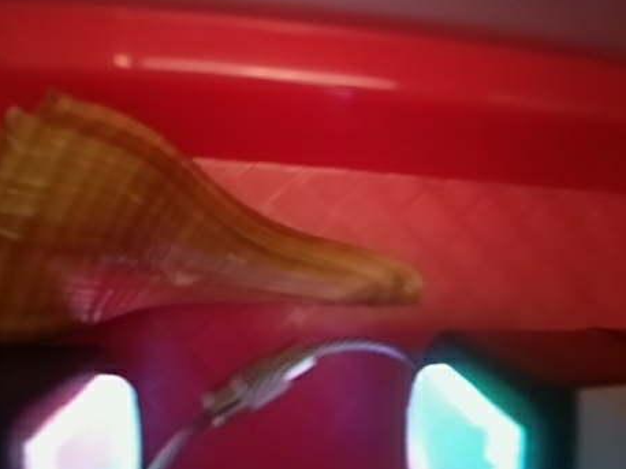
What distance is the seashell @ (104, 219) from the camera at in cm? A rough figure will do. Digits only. 5
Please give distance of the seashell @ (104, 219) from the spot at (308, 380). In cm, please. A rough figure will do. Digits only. 5
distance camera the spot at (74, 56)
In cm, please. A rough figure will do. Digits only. 6
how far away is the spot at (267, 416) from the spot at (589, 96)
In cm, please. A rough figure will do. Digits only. 8
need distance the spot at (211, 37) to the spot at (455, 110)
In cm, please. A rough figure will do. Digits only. 4
